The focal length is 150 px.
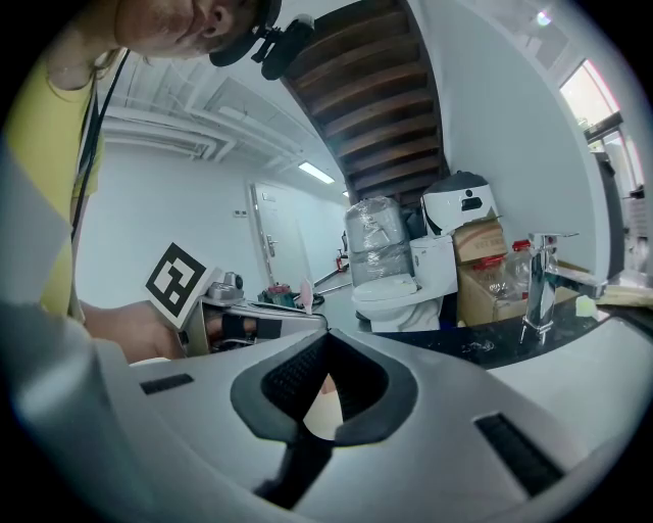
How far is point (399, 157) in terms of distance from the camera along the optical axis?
60.76 inches

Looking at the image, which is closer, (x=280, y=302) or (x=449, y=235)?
(x=449, y=235)

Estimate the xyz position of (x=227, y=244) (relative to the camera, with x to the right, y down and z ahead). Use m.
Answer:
(-1.291, -0.172, 1.743)

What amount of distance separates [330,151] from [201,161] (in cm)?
165.2

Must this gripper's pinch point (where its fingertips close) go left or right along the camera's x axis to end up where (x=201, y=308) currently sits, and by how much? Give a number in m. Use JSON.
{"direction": "left", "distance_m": 0.099}

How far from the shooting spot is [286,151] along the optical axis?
2093 millimetres

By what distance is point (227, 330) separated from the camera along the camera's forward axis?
4.99 inches

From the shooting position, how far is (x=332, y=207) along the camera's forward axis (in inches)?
178.56

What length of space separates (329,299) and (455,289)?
1.90 metres

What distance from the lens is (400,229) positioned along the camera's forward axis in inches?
47.09

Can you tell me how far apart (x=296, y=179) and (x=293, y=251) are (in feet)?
5.54

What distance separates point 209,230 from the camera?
5.116ft

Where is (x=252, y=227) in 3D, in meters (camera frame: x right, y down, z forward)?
(-1.131, -0.458, 2.123)

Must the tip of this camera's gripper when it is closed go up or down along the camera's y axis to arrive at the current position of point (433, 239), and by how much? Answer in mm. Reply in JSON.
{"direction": "up", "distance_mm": 157}

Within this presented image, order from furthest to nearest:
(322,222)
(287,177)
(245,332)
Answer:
(322,222) → (287,177) → (245,332)

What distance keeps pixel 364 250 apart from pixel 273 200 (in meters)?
2.00

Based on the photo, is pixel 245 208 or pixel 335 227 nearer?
pixel 245 208

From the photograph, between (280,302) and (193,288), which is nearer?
(193,288)

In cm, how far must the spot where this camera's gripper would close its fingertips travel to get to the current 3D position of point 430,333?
30.6

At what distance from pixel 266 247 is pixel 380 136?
2.11 metres

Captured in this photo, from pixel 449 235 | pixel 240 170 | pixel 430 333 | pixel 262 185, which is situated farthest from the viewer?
pixel 262 185

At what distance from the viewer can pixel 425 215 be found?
1.17 m

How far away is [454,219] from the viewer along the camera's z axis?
0.87m

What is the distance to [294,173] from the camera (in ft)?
10.32

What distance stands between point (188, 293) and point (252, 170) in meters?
2.78

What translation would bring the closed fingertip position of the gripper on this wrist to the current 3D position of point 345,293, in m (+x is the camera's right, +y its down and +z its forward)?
(0.280, 0.534, 2.391)

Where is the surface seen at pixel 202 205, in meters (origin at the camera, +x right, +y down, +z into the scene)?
(-1.512, -0.627, 1.488)
